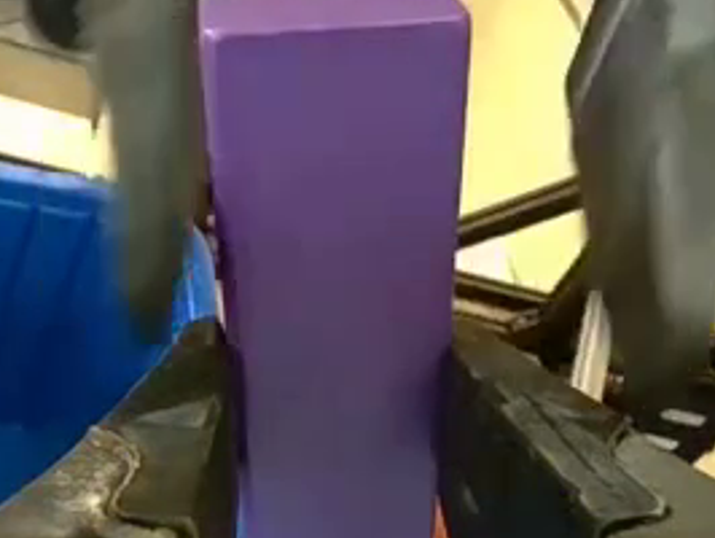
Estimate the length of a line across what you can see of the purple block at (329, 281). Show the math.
Actual size ≈ 2.4 cm
Opposite edges: (226, 287), (449, 276)
Apparent size = √((449 − 226)² + (287 − 276)²) = 223 px
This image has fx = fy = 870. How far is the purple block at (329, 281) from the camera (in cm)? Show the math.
Distance = focal length × actual size / apparent size = 870 × 2.4 / 223 = 9.4 cm
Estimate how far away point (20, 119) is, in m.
0.837
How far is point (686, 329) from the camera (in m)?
0.096
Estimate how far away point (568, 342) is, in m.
0.799
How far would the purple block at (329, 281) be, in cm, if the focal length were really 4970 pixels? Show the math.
Distance = focal length × actual size / apparent size = 4970 × 2.4 / 223 = 53.5 cm
